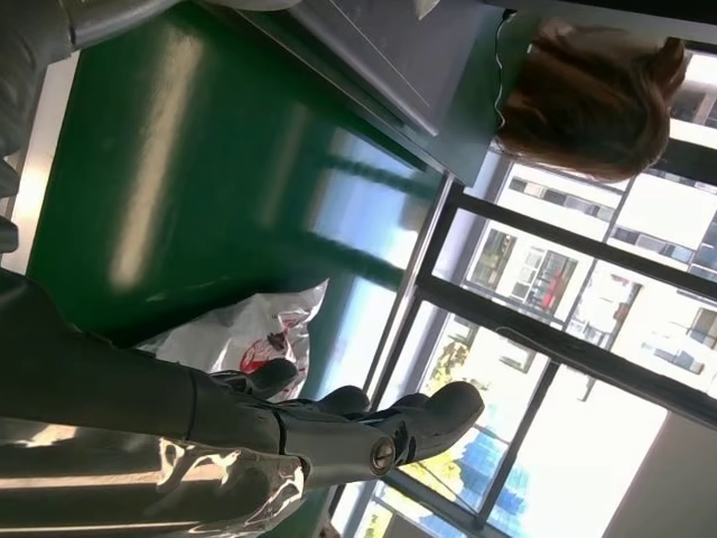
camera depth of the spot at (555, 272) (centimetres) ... 332
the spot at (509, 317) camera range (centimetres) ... 326
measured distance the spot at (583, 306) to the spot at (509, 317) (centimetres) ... 50
